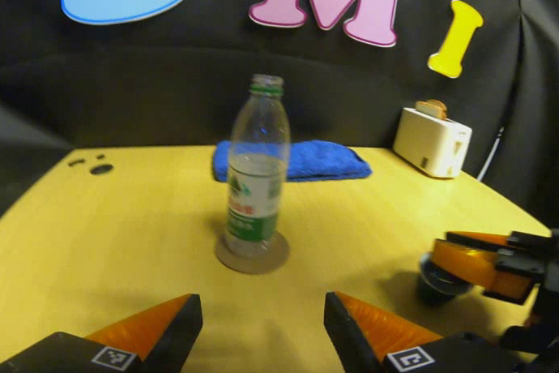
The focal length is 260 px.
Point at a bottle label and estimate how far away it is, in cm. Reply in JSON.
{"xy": [251, 200], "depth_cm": 25.9}
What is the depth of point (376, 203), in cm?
49.1
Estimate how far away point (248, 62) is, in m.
0.496
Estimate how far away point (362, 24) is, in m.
0.464
